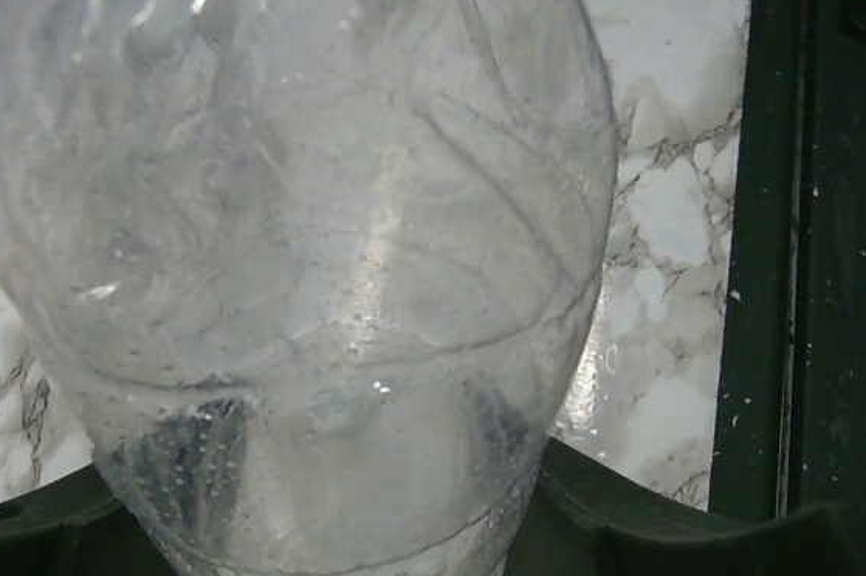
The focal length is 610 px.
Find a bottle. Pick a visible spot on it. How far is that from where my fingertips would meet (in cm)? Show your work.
Where the fingertips would meet: at (357, 401), depth ≈ 14.9 cm
Bottle: at (292, 189), depth ≈ 32.7 cm
Ahead = object depth − fingertip depth = 32.7 − 14.9 = 17.8 cm
Right of the fingertips ≈ -4.3 cm
Down from the fingertips ≈ -9.2 cm
Straight-line distance = √(ahead² + right² + down²) = √(17.8² + (-4.3)² + (-9.2)²) = 20.5 cm
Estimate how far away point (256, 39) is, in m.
0.354
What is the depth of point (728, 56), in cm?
32.3
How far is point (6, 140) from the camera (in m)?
0.342
